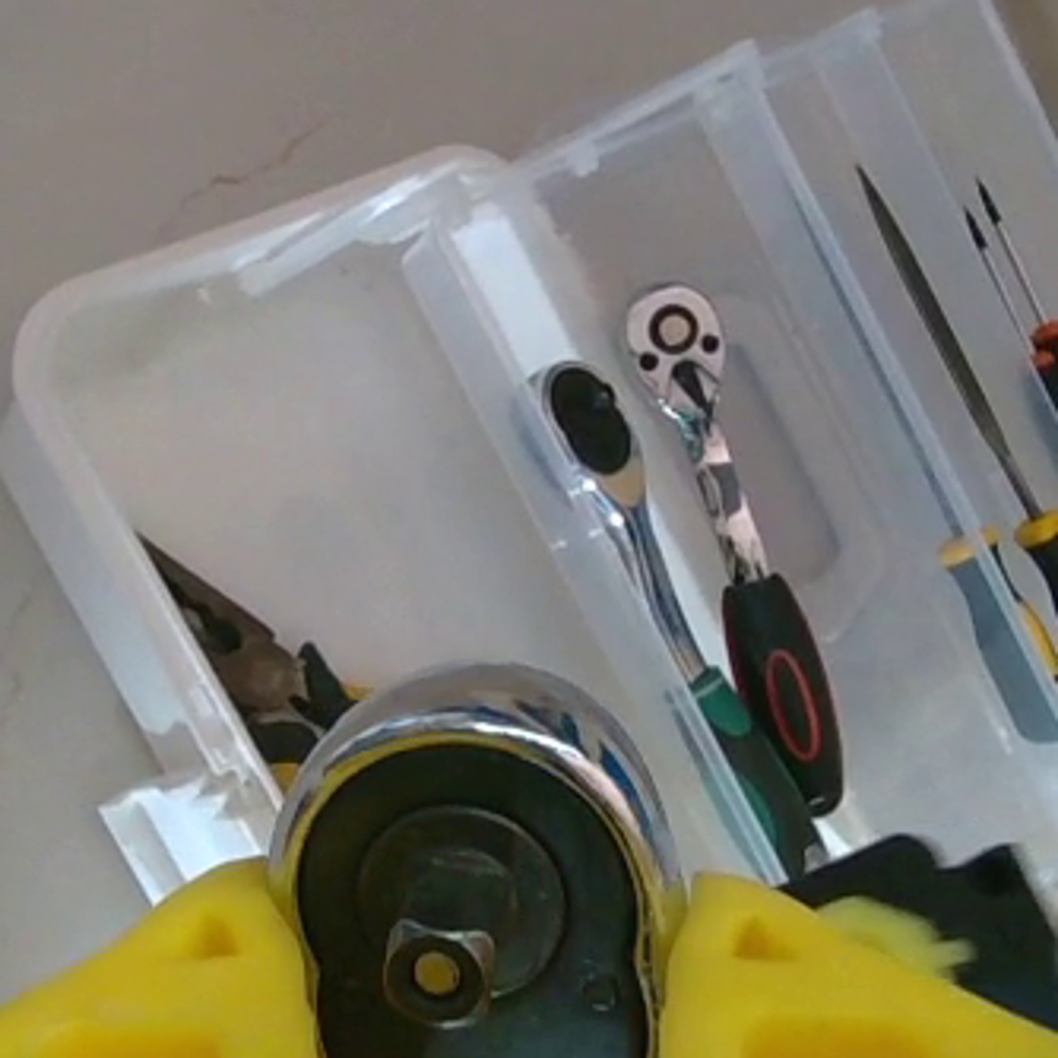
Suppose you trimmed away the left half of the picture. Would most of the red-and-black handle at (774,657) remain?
yes
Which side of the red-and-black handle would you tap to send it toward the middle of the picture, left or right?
right
